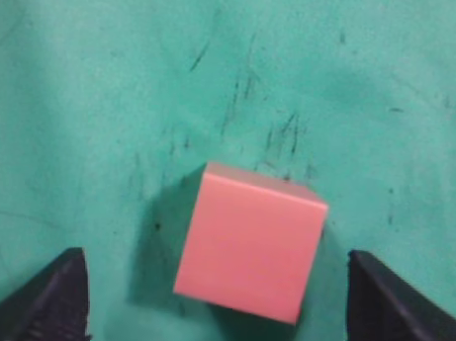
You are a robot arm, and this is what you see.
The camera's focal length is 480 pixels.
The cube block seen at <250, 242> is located one centimetre from the end effector's fingertips.
